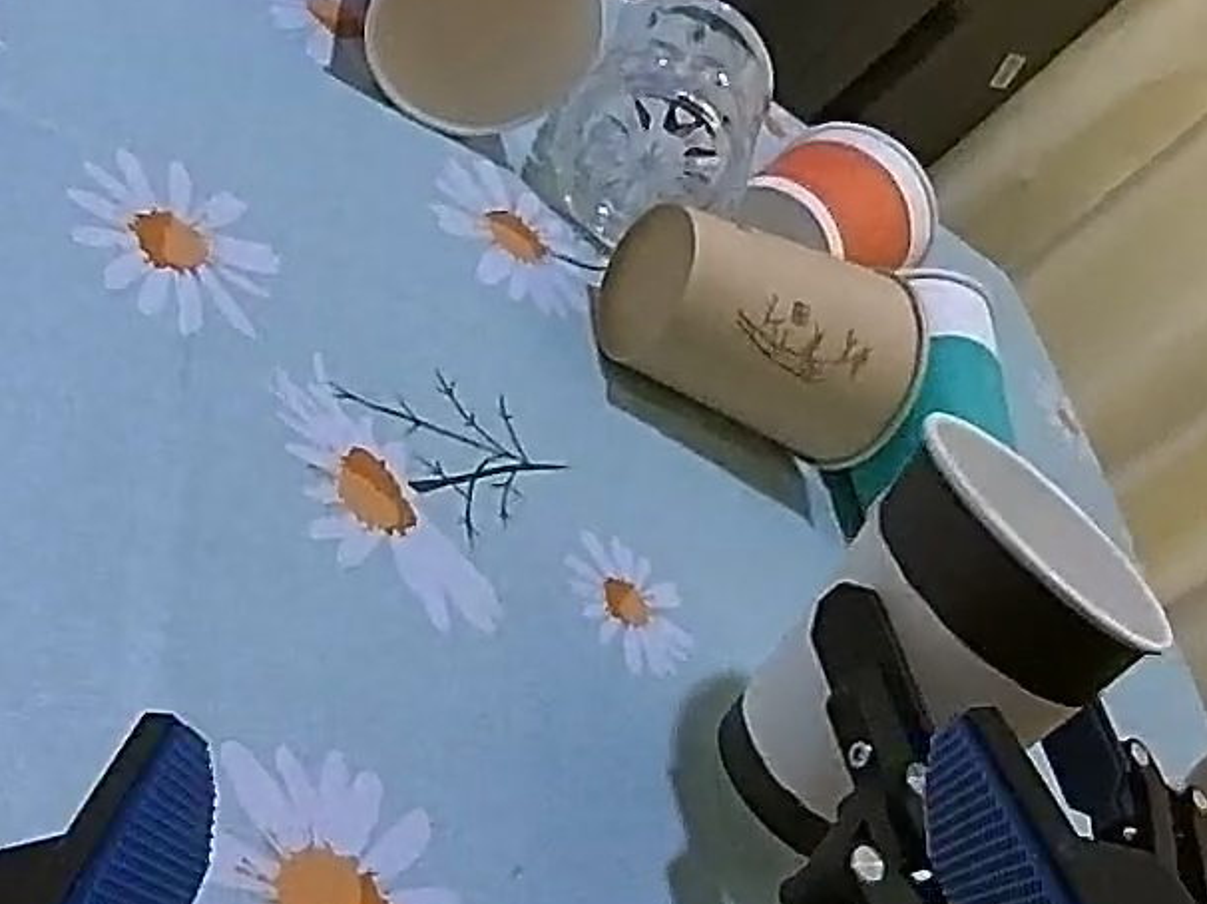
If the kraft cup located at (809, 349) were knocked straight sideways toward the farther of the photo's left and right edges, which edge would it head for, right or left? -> Left.
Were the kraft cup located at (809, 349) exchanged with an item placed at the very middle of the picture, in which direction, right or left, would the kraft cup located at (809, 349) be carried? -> Left.
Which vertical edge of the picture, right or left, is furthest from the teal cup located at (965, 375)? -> Left.
